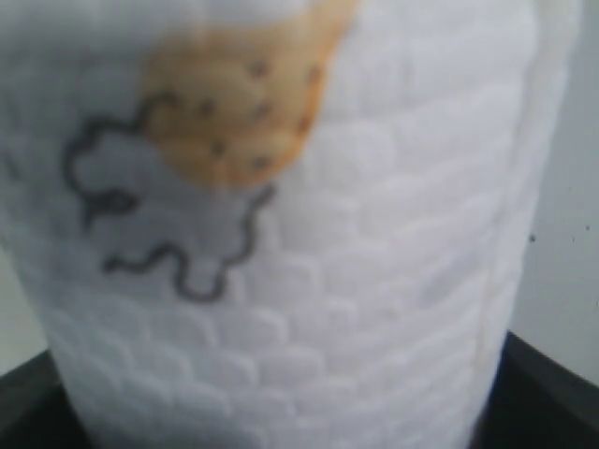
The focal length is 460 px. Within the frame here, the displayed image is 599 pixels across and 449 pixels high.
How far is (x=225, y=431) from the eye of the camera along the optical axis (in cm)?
6.0

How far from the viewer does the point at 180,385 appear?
0.06m

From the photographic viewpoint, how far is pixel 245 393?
0.187ft

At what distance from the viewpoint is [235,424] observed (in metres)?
0.06

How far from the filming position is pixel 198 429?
6.1cm

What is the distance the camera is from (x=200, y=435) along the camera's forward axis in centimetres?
6.1

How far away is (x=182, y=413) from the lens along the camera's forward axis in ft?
0.19

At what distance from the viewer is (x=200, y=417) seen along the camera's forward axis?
5.9cm

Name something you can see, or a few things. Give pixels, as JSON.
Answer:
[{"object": "roll", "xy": [299, 233]}]
